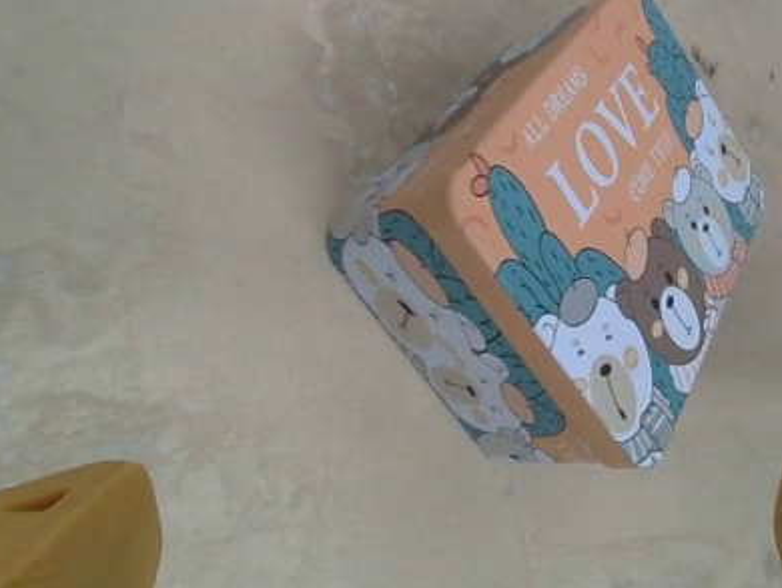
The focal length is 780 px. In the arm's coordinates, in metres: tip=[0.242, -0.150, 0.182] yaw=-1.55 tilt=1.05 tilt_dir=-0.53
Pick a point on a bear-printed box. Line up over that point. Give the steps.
Bear-printed box: pixel (548, 251)
Where the gripper would land: (42, 494)
Error right in the image ≈ 0.123 m
Error up in the image ≈ 0.077 m
Image right, in the arm's axes = (cos(yaw), sin(yaw)) = (cos(-1.55), sin(-1.55)) = (0.021, -1.000)
Image up, in the arm's axes = (-sin(yaw), cos(yaw)) = (1.000, 0.021)
Move = error right × image right + error up × image up = 0.123 × (0.021, -1.000) + 0.077 × (1.000, 0.021) = (0.080, -0.121) m
Goal = tip + move = (0.242, -0.150) + (0.080, -0.121) = (0.322, -0.271) m
Distance to move = √(0.080² + (-0.121)²) = 0.145 m
Lined up already (within 0.02 m)? 0.145 ≥ 0.02, so no
